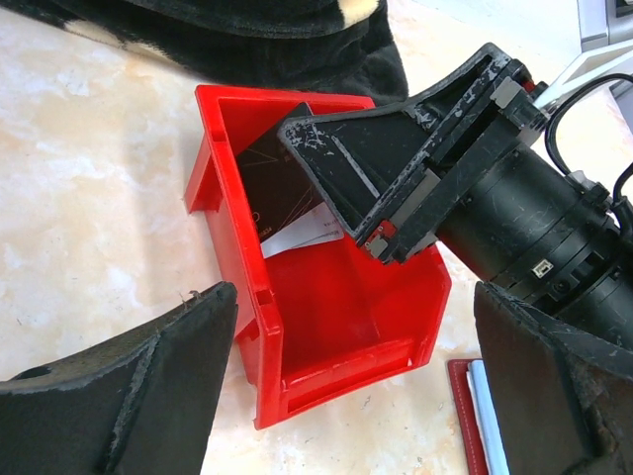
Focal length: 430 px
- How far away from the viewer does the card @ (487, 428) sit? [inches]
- 11.6 in
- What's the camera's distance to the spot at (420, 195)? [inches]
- 6.9 in
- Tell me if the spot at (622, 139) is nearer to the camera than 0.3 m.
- no
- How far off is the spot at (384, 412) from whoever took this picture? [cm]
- 28.2 cm
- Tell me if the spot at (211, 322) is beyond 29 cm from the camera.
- no
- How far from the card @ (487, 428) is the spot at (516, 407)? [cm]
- 22.3 cm
